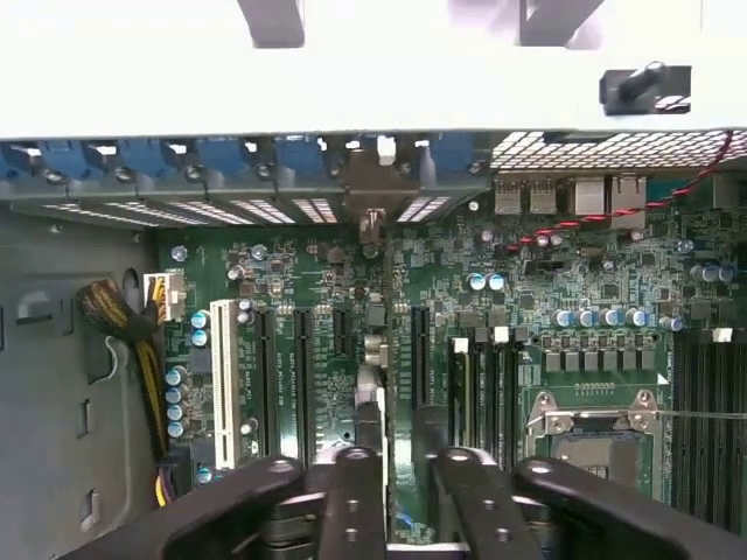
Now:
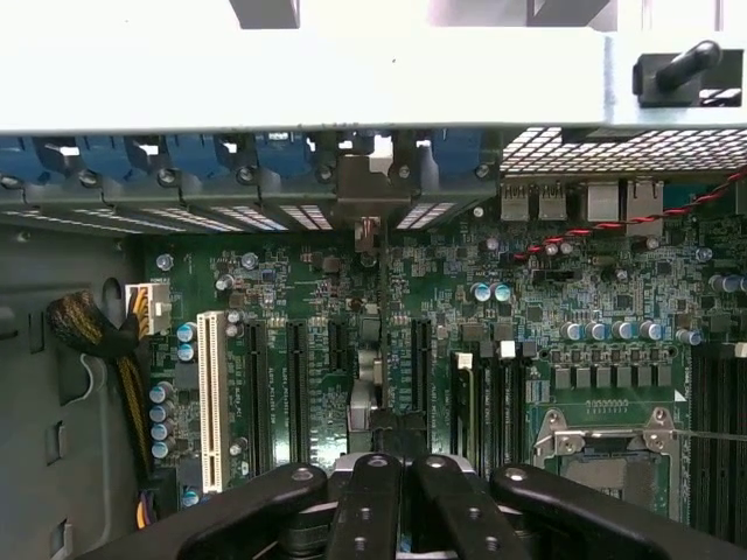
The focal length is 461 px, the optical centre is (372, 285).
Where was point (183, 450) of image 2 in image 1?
[197, 430]
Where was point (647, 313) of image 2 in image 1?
[632, 301]
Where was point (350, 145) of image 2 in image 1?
[357, 144]
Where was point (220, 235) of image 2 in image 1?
[231, 228]
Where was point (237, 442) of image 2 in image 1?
[247, 422]
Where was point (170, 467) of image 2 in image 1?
[185, 446]
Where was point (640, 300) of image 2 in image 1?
[625, 289]
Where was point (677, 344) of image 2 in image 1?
[660, 331]
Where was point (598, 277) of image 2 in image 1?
[586, 267]
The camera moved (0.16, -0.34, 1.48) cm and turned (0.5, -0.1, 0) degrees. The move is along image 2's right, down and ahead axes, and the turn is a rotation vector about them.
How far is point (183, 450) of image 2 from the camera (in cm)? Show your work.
Match in image 1: (197, 430)
Lens distortion: small
Without the rotation = (197, 430) rotated by (-0.5, 0.1, 0) degrees = (197, 434)
Shift in y = 434 - 450 = -16 px
Pixels from centre = 434 - 285 = 149 px
Depth = (focal length * move down - pixels from centre * move ahead) / shift = (461 * (-0.34) - 149 * 1.48) / (-16) = (-156.74 - 220.52) / (-16) = -377.26 / (-16) = 23.6 cm
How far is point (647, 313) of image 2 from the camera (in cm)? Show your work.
Match in image 1: (632, 301)
Lens distortion: small
Without the rotation = (632, 301) rotated by (-0.5, 0.1, 0) degrees = (633, 305)
Shift in x = 633 - 647 = -14 px
Pixels from centre = 633 - 372 = 261 px
Depth = (focal length * move right - pixels from centre * move ahead) / shift = (461 * 0.16 - 261 * 1.48) / (-14) = (73.76 - 386.28) / (-14) = -312.52 / (-14) = 22.3 cm
